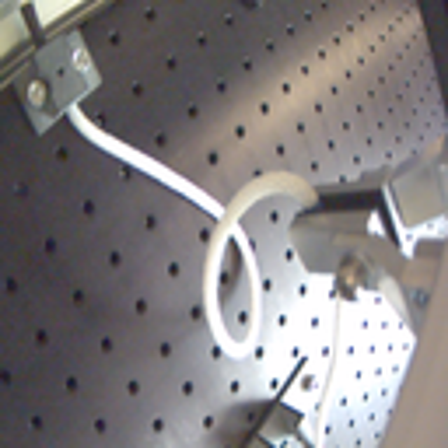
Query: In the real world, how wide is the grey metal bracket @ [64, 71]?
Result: 2.4cm.
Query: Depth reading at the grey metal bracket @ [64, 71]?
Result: 15.5cm.
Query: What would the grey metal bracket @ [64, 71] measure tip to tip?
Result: 3.6cm.
